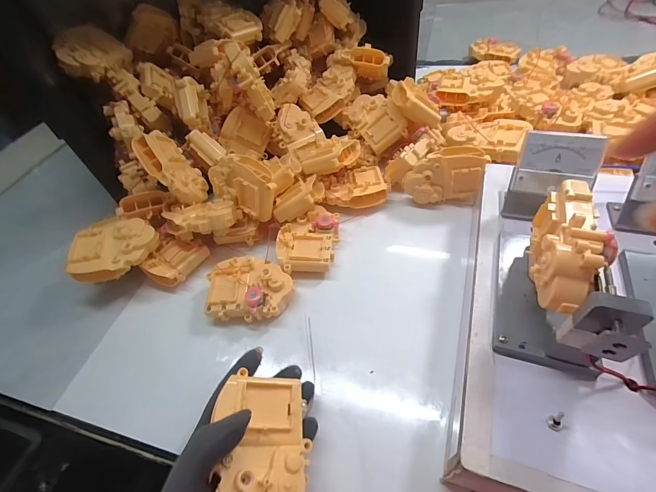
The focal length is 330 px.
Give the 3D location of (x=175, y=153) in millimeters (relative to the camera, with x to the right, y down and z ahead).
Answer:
(-195, -118, 422)

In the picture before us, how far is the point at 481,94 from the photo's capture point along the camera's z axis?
0.508 metres

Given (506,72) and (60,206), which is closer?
(506,72)

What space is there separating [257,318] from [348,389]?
11.9cm

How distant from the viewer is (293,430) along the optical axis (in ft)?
0.827

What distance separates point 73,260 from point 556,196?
47.3 centimetres

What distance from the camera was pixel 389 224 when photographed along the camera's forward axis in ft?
1.464

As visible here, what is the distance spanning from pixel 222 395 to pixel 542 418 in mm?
224

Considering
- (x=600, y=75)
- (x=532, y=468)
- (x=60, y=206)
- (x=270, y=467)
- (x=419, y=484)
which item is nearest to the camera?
(x=532, y=468)

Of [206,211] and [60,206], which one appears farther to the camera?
[60,206]

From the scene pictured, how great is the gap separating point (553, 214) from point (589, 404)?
13.3 cm

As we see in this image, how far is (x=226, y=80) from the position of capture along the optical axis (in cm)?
43.8

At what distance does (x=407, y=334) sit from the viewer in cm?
34.4

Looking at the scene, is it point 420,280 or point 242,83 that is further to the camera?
point 242,83

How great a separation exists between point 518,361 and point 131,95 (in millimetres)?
543

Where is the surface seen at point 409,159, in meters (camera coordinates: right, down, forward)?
(0.106, -0.113, 0.429)

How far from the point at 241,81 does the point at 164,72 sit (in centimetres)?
15.8

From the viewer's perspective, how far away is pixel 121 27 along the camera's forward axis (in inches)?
18.85

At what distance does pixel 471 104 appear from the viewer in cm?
52.0

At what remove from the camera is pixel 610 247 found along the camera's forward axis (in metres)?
0.210

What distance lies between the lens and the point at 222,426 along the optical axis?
22.0 centimetres

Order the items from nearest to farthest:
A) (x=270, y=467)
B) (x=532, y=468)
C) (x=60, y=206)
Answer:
(x=532, y=468), (x=270, y=467), (x=60, y=206)

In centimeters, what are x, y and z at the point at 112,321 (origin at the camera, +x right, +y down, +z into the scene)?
(-25.2, 8.9, 38.6)
